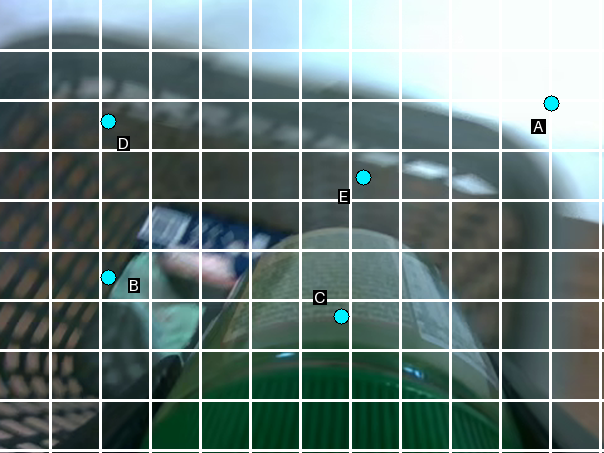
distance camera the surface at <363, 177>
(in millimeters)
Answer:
345
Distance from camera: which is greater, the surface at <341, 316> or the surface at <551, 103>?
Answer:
surface at <551, 103>
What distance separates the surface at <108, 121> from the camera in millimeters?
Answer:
370
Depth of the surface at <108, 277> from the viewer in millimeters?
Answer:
475
